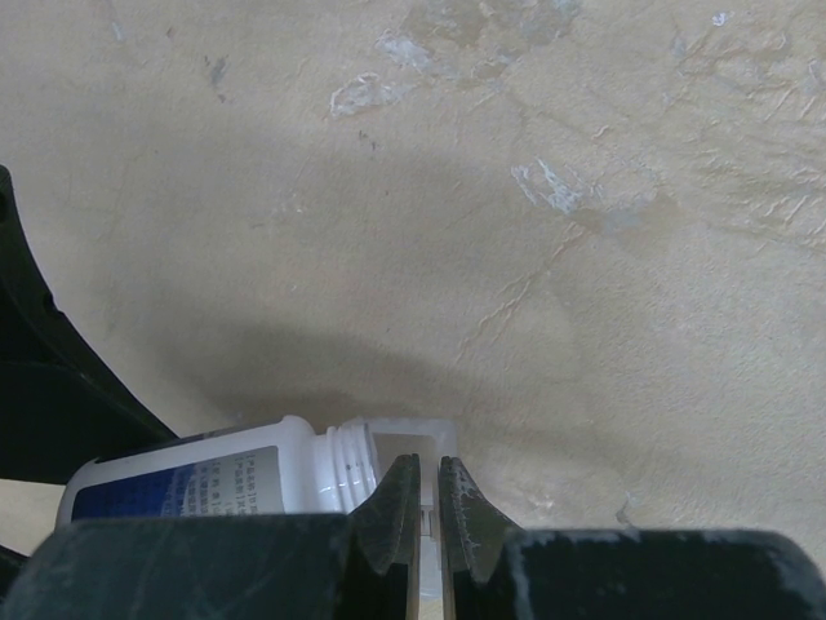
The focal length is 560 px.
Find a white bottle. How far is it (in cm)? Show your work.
Pixel: (265, 470)
Opposite edges: (74, 475), (376, 461)
Size in the image = sqrt((376 - 74)^2 + (475 - 461)^2) = 302 px
True size ≈ 8.5 cm
Depth = focal length * true size / size in the image = 560 * 8.5 / 302 = 15.8 cm
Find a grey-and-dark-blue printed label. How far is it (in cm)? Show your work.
Pixel: (227, 485)
Opposite edges: (91, 486), (279, 480)
Size in the image = sqrt((279 - 91)^2 + (486 - 480)^2) = 188 px
True size ≈ 5.3 cm
Depth = focal length * true size / size in the image = 560 * 5.3 / 188 = 15.8 cm
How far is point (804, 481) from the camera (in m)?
0.173
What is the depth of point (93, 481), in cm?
15.4
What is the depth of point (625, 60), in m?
0.180
